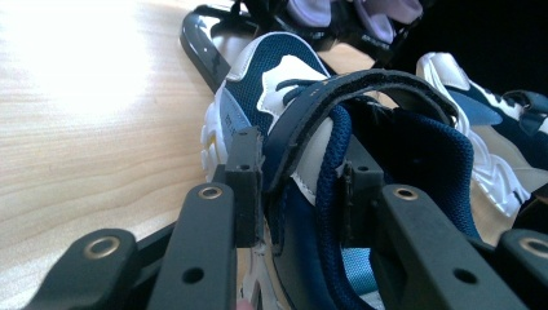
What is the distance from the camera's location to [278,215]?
87 millimetres

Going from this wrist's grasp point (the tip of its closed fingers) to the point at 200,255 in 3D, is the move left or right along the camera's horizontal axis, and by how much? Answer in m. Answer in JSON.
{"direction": "left", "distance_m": 0.019}

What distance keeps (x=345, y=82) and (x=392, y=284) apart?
61 mm

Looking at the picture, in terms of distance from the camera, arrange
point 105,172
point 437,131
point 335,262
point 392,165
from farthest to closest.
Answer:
point 105,172 → point 392,165 → point 437,131 → point 335,262

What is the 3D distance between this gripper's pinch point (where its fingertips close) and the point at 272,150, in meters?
0.02

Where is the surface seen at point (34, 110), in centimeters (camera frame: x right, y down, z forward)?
(-17.1, -3.2, 19.9)

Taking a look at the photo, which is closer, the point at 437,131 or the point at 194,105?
the point at 437,131

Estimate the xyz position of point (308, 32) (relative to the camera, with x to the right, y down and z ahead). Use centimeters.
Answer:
(3.2, -11.4, 26.2)

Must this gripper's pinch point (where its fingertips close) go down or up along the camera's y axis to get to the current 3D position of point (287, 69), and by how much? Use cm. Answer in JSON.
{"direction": "up", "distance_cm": 4.7}

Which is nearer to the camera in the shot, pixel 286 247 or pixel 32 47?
pixel 286 247

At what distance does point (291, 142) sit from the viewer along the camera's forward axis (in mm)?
84

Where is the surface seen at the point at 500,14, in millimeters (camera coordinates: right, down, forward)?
(839, -519, 1030)

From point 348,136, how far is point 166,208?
0.15m

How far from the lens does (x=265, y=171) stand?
0.302 feet

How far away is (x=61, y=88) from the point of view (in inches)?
8.76

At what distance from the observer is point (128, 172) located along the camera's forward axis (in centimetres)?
19.9

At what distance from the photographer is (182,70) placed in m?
0.32

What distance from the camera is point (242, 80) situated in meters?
0.16

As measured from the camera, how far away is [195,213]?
0.07 meters

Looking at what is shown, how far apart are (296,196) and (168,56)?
299mm

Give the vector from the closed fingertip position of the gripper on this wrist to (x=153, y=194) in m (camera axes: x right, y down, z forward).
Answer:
(-0.089, 0.032, 0.088)

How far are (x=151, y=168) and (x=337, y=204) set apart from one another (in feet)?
0.56

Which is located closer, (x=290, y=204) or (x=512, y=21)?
(x=290, y=204)

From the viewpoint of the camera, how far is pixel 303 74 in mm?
167

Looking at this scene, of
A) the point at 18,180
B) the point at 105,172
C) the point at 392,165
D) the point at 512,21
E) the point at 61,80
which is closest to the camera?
the point at 392,165

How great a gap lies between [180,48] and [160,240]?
1.071ft

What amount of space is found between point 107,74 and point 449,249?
29.1 cm
